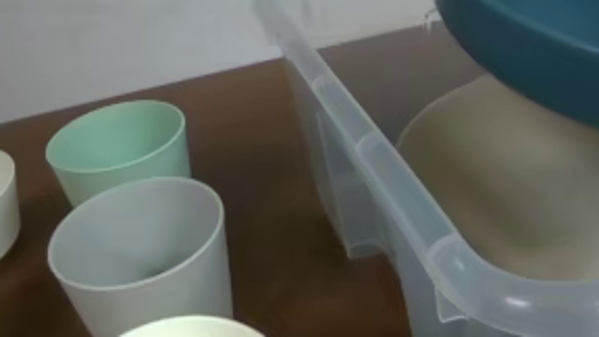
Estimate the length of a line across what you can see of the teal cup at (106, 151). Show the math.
True span ≈ 7.5 cm
Opposite edges: (53, 166), (183, 131)
Span in the image = √((183 − 53)² + (166 − 131)²) = 135 px
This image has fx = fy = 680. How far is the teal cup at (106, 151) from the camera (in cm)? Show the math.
Distance = focal length × true span ÷ span in the image = 680 × 7.5 ÷ 135 = 37.8 cm
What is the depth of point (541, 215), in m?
0.331
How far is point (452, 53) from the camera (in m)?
0.399
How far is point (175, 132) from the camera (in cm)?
37.8
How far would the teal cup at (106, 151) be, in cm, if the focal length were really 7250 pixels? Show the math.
Distance = focal length × true span ÷ span in the image = 7250 × 7.5 ÷ 135 = 402.8 cm
